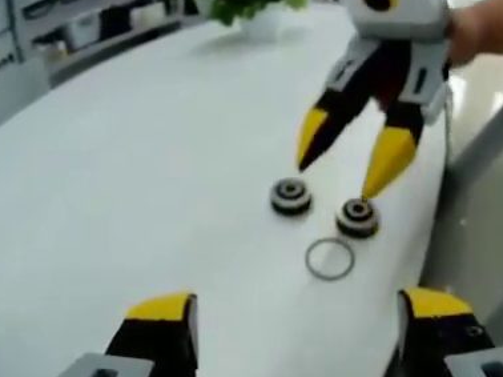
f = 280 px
Prompt: gripper aperture needed for the wheel at pixel 289,195?
Response: around 40 mm

